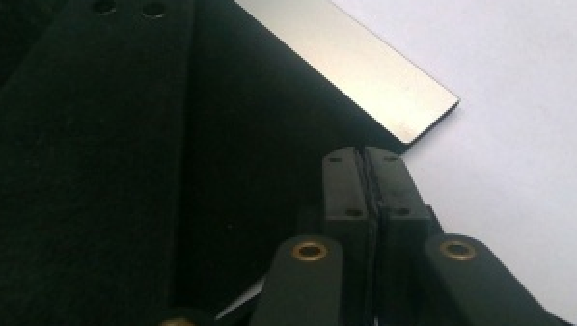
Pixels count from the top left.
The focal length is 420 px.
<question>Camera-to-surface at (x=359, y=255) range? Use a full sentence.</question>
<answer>The surface at (x=359, y=255) is at a depth of 7.6cm.</answer>
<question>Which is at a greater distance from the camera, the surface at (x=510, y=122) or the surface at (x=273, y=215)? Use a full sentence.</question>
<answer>Between the surface at (x=510, y=122) and the surface at (x=273, y=215), the greater distance from the camera belongs to the surface at (x=510, y=122).</answer>
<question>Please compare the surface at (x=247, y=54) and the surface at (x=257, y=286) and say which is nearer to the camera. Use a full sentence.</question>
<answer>Between the surface at (x=247, y=54) and the surface at (x=257, y=286), the one closer to the camera is the surface at (x=257, y=286).</answer>
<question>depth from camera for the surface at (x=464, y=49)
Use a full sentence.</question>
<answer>Relative to the camera, the surface at (x=464, y=49) sits at a depth of 15.4cm.</answer>
